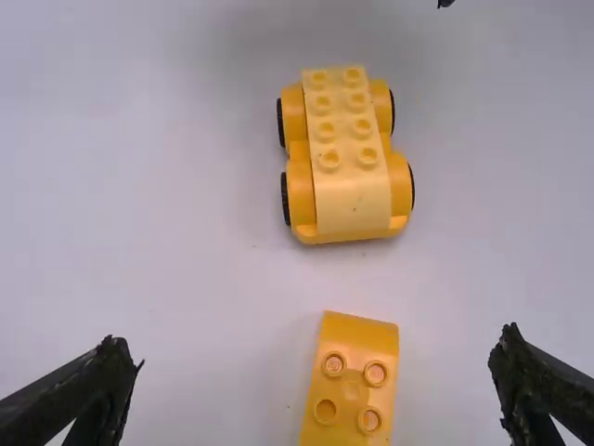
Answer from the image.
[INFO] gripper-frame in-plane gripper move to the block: Right by 1.7 centimeters / down by 4.1 centimeters
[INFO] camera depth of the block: 13.5 centimeters
